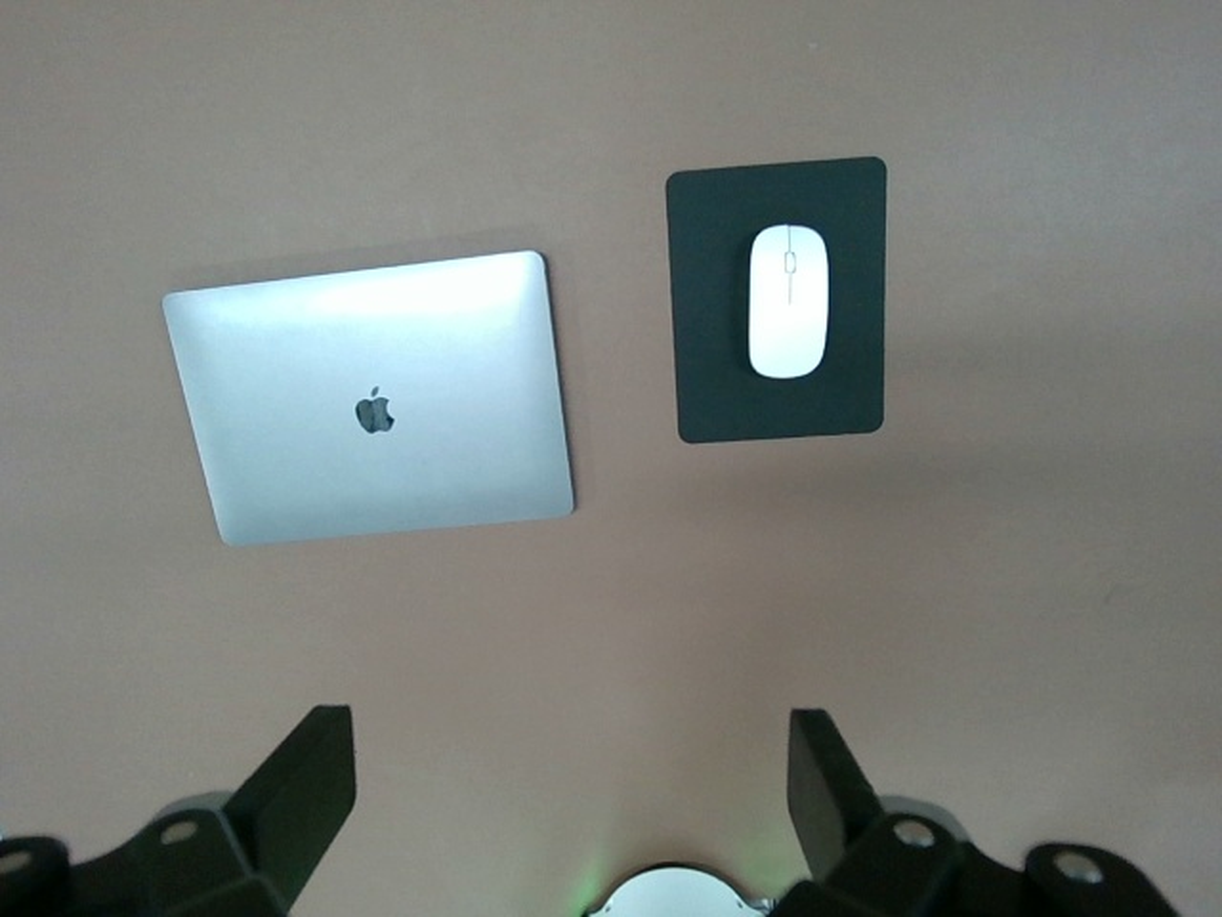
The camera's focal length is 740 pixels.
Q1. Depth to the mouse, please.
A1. Approx. 55.4 cm

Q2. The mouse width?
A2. Approx. 5.9 cm

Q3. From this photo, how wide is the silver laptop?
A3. Approx. 21.1 cm

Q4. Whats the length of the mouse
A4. Approx. 11.2 cm

